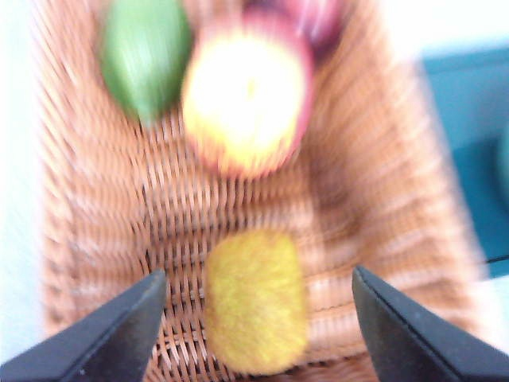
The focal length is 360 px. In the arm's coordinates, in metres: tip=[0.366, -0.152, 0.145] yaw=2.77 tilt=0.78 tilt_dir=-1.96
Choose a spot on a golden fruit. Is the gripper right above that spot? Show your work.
Golden fruit: at (256, 302)
Spot straight below the gripper: (261, 300)
Offset right in the picture ≈ -0.002 m
Offset up in the picture ≈ -0.001 m
Picture right, in the arm's axes = (cos(yaw), sin(yaw)) = (cos(2.77), sin(2.77)) = (-0.932, 0.363)
Picture up, in the arm's axes = (-sin(yaw), cos(yaw)) = (-0.363, -0.932)
Move = offset right * picture right + offset up * picture up = -0.002 * (-0.932, 0.363) + (-0.001) * (-0.363, -0.932) = (0.002, 0.000) m
Goal = tip + move = (0.366, -0.152) + (0.002, 0.000) = (0.368, -0.152) m
Length of the move = sqrt(0.002^2 + 0.000^2) = 0.002 m
Lined up (within 0.02 m)? 0.002 < 0.02, so yes
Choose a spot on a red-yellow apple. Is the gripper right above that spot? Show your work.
Red-yellow apple: at (247, 103)
Spot straight below the gripper: (261, 300)
Offset right in the picture ≈ -0.008 m
Offset up in the picture ≈ 0.094 m
Picture right, in the arm's axes = (cos(yaw), sin(yaw)) = (cos(2.77), sin(2.77)) = (-0.932, 0.363)
Picture up, in the arm's axes = (-sin(yaw), cos(yaw)) = (-0.363, -0.932)
Move = offset right * picture right + offset up * picture up = -0.008 * (-0.932, 0.363) + 0.094 * (-0.363, -0.932) = (-0.027, -0.091) m
Goal = tip + move = (0.366, -0.152) + (-0.027, -0.091) = (0.339, -0.243) m
Length of the move = sqrt((-0.027)^2 + (-0.091)^2) = 0.095 m
Lined up (within 0.02 m)? 0.095 >= 0.02, so no
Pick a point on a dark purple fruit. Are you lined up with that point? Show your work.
Dark purple fruit: at (318, 20)
Spot straight below the gripper: (261, 300)
Offset right in the picture ≈ 0.034 m
Offset up in the picture ≈ 0.155 m
Picture right, in the arm's axes = (cos(yaw), sin(yaw)) = (cos(2.77), sin(2.77)) = (-0.932, 0.363)
Picture up, in the arm's axes = (-sin(yaw), cos(yaw)) = (-0.363, -0.932)
Move = offset right * picture right + offset up * picture up = 0.034 * (-0.932, 0.363) + 0.155 * (-0.363, -0.932) = (-0.088, -0.132) m
Goal = tip + move = (0.366, -0.152) + (-0.088, -0.132) = (0.278, -0.284) m
Length of the move = sqrt((-0.088)^2 + (-0.132)^2) = 0.159 m
Lined up (within 0.02 m)? 0.159 >= 0.02, so no
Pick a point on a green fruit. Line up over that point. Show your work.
Green fruit: at (145, 56)
Spot straight below the gripper: (261, 300)
Offset right in the picture ≈ -0.066 m
Offset up in the picture ≈ 0.132 m
Picture right, in the arm's axes = (cos(yaw), sin(yaw)) = (cos(2.77), sin(2.77)) = (-0.932, 0.363)
Picture up, in the arm's axes = (-sin(yaw), cos(yaw)) = (-0.363, -0.932)
Move = offset right * picture right + offset up * picture up = -0.066 * (-0.932, 0.363) + 0.132 * (-0.363, -0.932) = (0.014, -0.147) m
Goal = tip + move = (0.366, -0.152) + (0.014, -0.147) = (0.380, -0.299) m
Length of the move = sqrt(0.014^2 + (-0.147)^2) = 0.148 m
Lined up before moving (within 0.02 m)? 0.148 >= 0.02, so no
